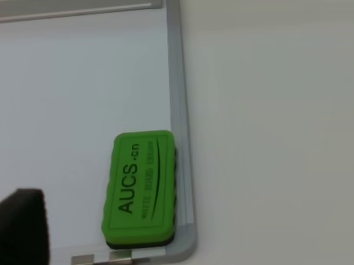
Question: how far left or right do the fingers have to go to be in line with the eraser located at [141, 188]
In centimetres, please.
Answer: left 4.6 centimetres

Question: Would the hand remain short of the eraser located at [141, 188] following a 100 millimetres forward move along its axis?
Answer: yes

